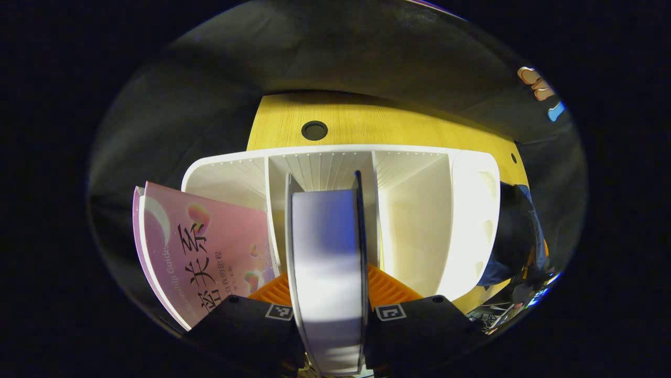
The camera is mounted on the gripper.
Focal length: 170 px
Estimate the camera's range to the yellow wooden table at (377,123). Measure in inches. 14.0 inches from the camera.
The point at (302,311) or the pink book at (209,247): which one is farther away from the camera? The farther one is the pink book at (209,247).
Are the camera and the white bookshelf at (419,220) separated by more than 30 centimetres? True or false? false
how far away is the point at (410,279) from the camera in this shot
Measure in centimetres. 21.4 centimetres, roughly.
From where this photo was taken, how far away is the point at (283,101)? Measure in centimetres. Maybe 32.5 centimetres.
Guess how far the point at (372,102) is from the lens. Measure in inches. The depth is 13.7 inches.
